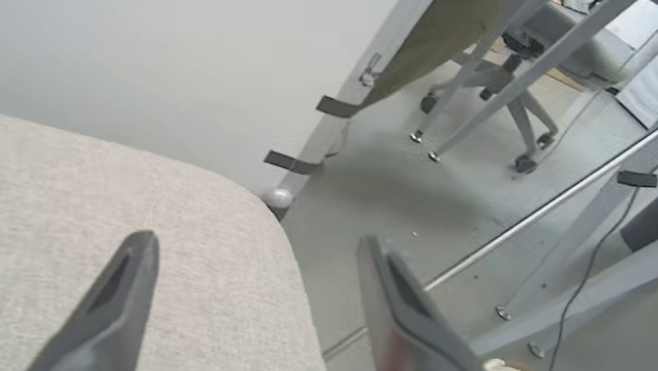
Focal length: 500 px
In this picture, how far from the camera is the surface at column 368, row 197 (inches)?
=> 53.1 in.
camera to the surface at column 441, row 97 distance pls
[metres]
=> 1.809 m.
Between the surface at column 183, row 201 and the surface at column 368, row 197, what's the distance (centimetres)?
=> 99.0 cm.
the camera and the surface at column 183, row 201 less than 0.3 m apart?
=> No.
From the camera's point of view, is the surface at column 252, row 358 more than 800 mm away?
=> No.
